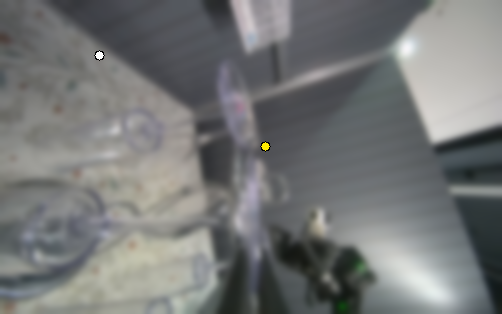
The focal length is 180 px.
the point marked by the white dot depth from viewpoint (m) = 0.427
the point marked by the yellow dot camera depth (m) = 0.818
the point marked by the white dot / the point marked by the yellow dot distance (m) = 0.614
